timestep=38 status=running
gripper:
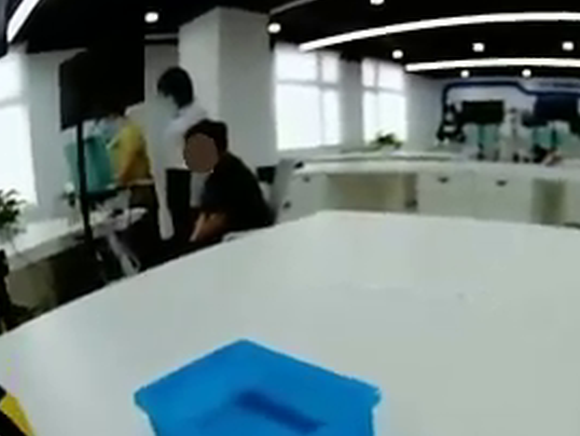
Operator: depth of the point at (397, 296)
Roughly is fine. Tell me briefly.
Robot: Maybe 2 ft.
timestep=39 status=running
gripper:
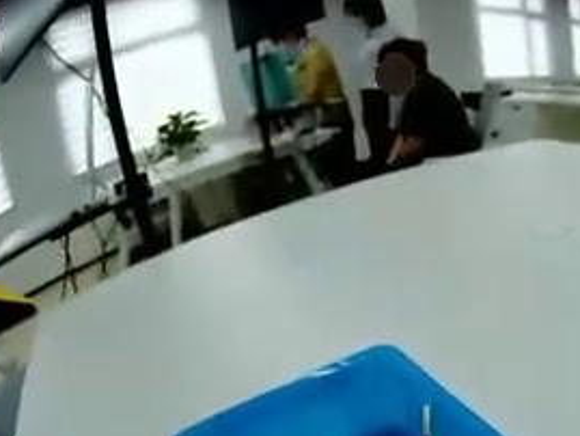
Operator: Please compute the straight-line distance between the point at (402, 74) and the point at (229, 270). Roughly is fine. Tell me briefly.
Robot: 6 ft
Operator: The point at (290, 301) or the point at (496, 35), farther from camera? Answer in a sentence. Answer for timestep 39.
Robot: The point at (496, 35) is farther.
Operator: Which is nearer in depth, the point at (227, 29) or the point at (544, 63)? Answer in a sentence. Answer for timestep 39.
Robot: That would be the point at (227, 29).
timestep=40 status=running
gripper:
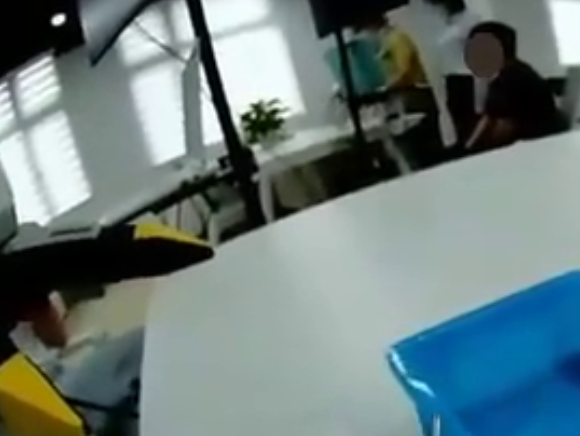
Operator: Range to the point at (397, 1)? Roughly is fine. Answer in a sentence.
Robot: It's roughly 5 ft from the lens.
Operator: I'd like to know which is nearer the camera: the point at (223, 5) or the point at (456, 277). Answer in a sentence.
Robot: Pretty sure it's the point at (456, 277).
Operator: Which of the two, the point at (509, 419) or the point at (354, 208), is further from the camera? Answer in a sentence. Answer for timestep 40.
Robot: The point at (354, 208) is more distant.
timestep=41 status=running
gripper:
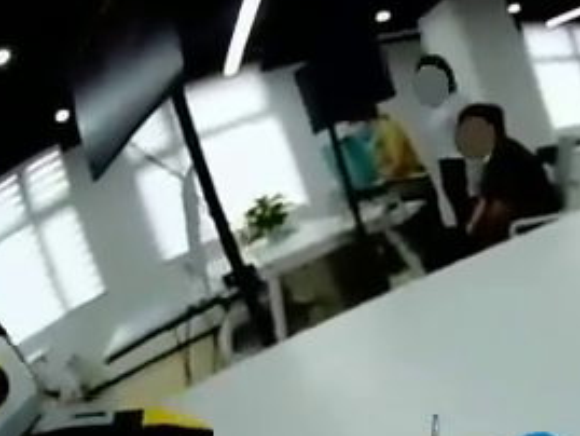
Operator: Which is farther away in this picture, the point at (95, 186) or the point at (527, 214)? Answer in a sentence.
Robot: I think the point at (95, 186).
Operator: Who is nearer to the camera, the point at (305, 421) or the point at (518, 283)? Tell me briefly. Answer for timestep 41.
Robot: The point at (305, 421).
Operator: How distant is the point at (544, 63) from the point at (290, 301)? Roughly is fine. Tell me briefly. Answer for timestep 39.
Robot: Somewhere around 19 ft.
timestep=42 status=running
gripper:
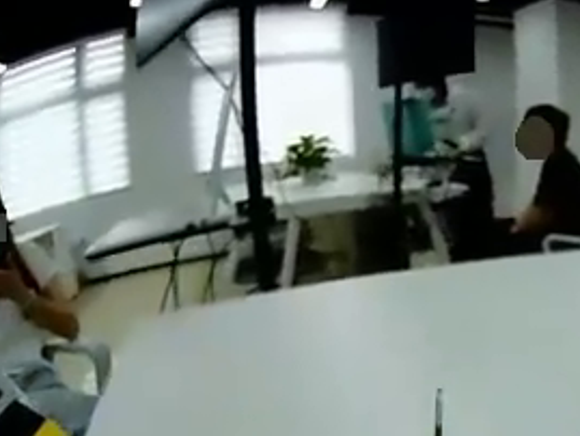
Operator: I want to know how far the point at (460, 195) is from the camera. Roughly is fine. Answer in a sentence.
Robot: I'd estimate 7 ft.
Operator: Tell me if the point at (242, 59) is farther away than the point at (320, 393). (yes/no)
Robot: Yes.
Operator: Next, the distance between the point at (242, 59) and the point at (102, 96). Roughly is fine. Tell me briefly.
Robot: Around 12 ft.
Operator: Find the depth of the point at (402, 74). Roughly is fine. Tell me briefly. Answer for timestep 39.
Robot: 7 ft or so.
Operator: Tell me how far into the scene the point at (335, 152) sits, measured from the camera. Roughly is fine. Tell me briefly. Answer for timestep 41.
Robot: Looks like 6 ft.
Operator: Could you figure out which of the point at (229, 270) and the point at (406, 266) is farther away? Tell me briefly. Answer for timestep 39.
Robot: The point at (229, 270), I'd say.
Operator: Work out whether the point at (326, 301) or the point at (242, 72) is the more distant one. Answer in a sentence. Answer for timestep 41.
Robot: I think the point at (242, 72).
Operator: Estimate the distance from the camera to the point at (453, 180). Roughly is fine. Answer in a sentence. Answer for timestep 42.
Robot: The point at (453, 180) sits about 7 ft away.
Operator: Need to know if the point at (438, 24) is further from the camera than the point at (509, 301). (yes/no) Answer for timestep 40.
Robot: Yes.
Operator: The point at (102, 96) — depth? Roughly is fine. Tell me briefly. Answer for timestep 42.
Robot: About 14 ft from the camera.
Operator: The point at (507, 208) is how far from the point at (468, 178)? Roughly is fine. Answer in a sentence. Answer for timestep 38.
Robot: They're about 1 ft apart.
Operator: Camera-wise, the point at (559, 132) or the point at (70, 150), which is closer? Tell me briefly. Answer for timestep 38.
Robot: The point at (70, 150), it seems.
